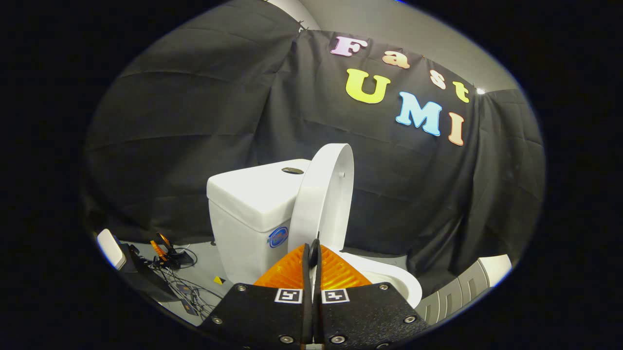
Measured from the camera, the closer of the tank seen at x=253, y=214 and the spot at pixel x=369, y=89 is the tank seen at x=253, y=214.
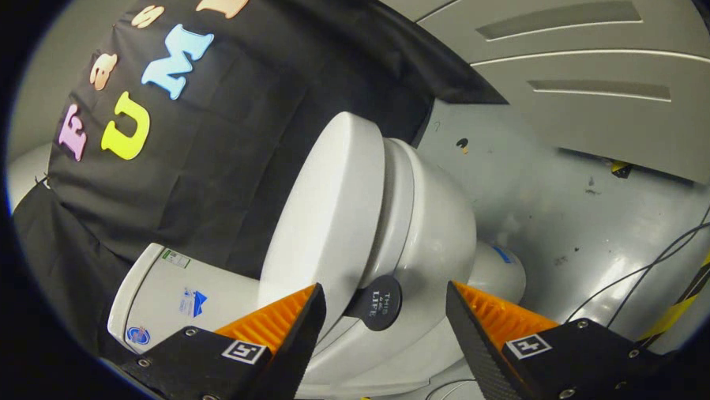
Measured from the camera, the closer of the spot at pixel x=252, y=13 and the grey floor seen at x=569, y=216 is the grey floor seen at x=569, y=216.
